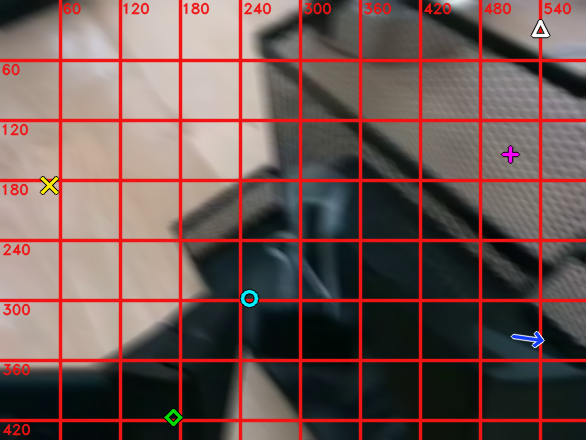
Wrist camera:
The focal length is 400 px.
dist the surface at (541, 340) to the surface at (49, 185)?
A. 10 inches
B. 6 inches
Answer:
A.
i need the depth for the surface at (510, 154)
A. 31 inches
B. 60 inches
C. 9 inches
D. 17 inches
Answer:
C.
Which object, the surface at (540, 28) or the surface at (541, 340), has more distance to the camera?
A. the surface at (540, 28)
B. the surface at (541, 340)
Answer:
A.
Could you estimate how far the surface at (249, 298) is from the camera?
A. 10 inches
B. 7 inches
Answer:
B.
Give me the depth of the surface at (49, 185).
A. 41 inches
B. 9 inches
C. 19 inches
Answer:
B.
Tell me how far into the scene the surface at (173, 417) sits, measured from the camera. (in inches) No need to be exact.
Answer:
2 inches
